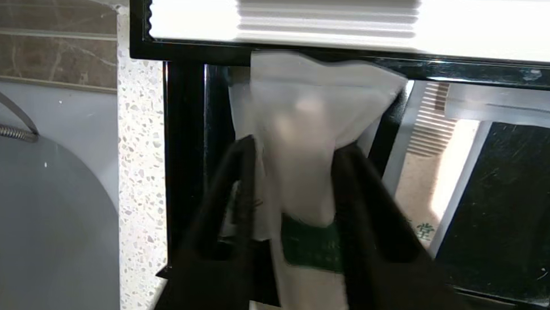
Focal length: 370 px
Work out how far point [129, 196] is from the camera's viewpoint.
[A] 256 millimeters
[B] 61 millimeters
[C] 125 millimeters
A
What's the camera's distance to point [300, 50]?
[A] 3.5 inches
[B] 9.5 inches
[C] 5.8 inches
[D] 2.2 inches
C
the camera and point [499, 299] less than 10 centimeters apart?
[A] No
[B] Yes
A
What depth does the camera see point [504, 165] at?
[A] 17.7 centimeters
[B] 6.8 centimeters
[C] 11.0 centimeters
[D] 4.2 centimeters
A
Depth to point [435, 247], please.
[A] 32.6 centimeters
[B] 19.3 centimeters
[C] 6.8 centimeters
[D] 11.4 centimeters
B
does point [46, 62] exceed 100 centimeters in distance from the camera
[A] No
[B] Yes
A
